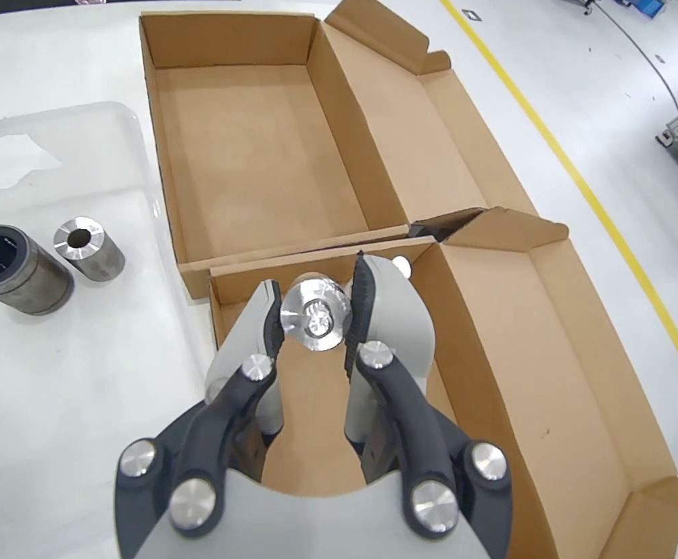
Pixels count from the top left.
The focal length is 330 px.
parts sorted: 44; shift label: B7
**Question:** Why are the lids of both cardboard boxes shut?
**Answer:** They aren't shut; both boxes are open.

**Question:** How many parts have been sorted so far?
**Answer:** So far, 44 parts have been sorted.

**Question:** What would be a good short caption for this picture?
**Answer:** Gripper holding a metal part over a box

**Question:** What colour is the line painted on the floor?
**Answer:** The line on the floor is yellow.

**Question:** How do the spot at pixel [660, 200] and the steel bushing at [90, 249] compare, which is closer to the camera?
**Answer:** The steel bushing at [90, 249]

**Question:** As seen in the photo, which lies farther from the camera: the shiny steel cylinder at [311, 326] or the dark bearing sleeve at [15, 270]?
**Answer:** The dark bearing sleeve

